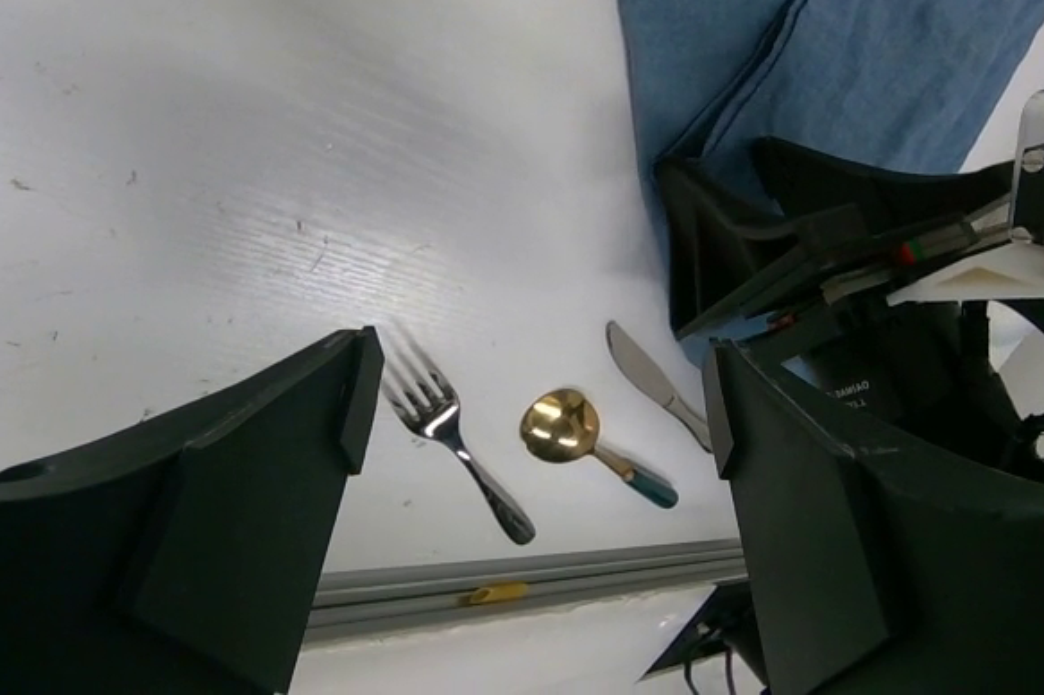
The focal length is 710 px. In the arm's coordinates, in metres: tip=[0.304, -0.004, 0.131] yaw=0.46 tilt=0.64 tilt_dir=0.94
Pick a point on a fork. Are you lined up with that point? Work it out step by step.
Fork: pixel (425, 400)
Spot straight below the gripper: (347, 148)
Gap right in the image ≈ 0.016 m
Gap up in the image ≈ -0.128 m
Image right, in the arm's axes = (cos(yaw), sin(yaw)) = (cos(0.46), sin(0.46)) = (0.896, 0.444)
Image up, in the arm's axes = (-sin(yaw), cos(yaw)) = (-0.444, 0.896)
Move = gap right * image right + gap up * image up = 0.016 * (0.896, 0.444) + (-0.128) * (-0.444, 0.896) = (0.071, -0.108) m
Target = tip + move = (0.304, -0.004) + (0.071, -0.108) = (0.375, -0.112) m
Length of the move = sqrt(0.071^2 + (-0.108)^2) = 0.129 m
Lined up (within 0.02 m)? 0.129 >= 0.02, so no
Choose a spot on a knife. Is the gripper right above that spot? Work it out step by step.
Knife: pixel (640, 368)
Spot straight below the gripper: (347, 148)
Gap right in the image ≈ 0.140 m
Gap up in the image ≈ -0.169 m
Image right, in the arm's axes = (cos(yaw), sin(yaw)) = (cos(0.46), sin(0.46)) = (0.896, 0.444)
Image up, in the arm's axes = (-sin(yaw), cos(yaw)) = (-0.444, 0.896)
Move = gap right * image right + gap up * image up = 0.140 * (0.896, 0.444) + (-0.169) * (-0.444, 0.896) = (0.200, -0.089) m
Target = tip + move = (0.304, -0.004) + (0.200, -0.089) = (0.504, -0.093) m
Length of the move = sqrt(0.200^2 + (-0.089)^2) = 0.219 m
Lined up (within 0.02 m)? 0.219 >= 0.02, so no
